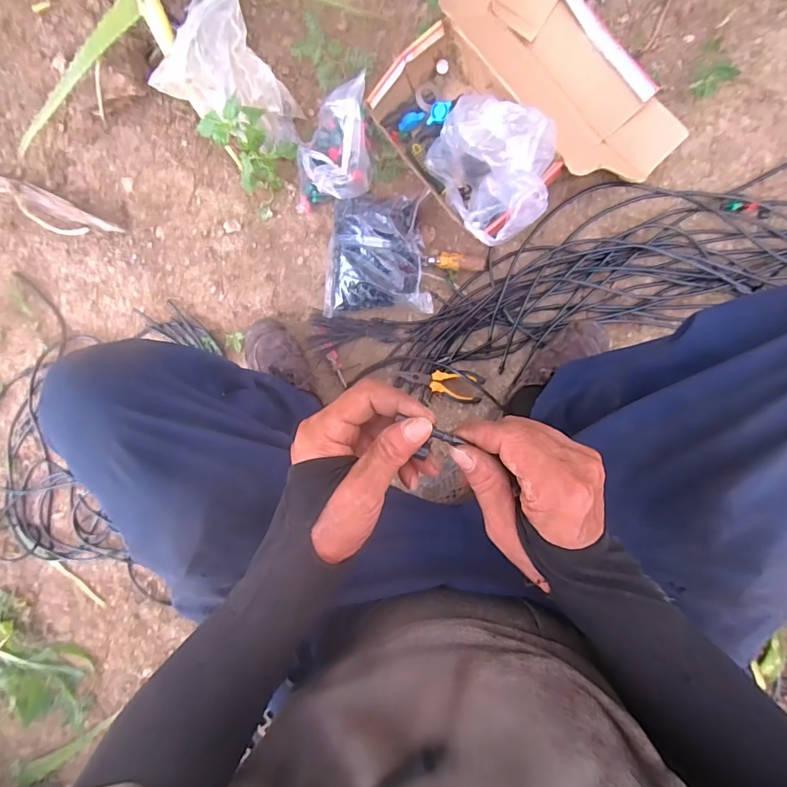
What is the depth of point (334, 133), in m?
0.66
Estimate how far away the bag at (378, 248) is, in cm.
76.1
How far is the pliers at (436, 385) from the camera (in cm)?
77.5
